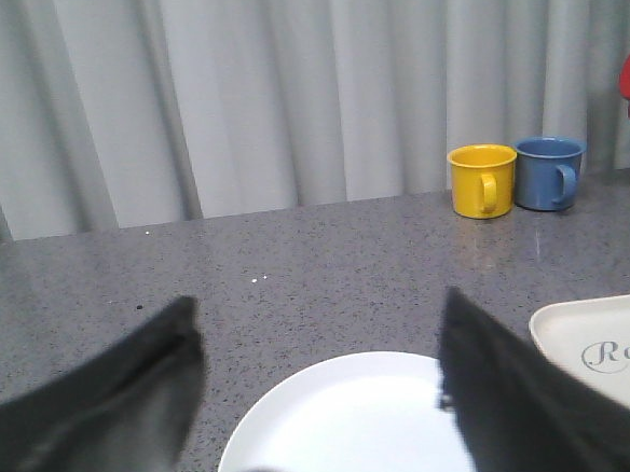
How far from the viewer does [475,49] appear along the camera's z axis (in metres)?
0.627

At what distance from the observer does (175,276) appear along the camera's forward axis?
59.0cm

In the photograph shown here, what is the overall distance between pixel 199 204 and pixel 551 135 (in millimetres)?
477

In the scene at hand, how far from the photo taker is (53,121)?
26.75 inches

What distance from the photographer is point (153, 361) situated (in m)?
0.088

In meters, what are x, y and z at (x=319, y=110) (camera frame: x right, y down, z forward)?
(0.006, -0.162, 0.674)

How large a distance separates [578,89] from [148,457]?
2.274 feet

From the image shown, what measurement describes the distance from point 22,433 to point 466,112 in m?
0.659

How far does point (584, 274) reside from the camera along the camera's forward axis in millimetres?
484

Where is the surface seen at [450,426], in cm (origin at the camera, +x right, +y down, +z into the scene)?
(8.8, 12.3, 34.9)

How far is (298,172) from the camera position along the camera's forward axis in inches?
28.18

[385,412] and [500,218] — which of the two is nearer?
[385,412]

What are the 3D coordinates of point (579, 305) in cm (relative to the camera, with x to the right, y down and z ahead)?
(21.1, 5.5, 42.1)

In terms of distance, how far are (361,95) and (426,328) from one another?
1.077 ft

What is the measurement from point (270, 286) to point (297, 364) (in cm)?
12.8

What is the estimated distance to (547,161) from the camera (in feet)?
1.889

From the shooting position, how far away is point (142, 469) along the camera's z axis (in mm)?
86

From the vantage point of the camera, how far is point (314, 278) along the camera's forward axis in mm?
544

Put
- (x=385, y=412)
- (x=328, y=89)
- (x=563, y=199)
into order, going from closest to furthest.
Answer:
(x=385, y=412), (x=563, y=199), (x=328, y=89)

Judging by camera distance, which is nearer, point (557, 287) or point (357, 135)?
point (557, 287)

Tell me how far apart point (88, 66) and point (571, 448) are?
67.6 cm

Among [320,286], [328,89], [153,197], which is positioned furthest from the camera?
[153,197]

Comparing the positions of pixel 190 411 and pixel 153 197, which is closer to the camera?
pixel 190 411
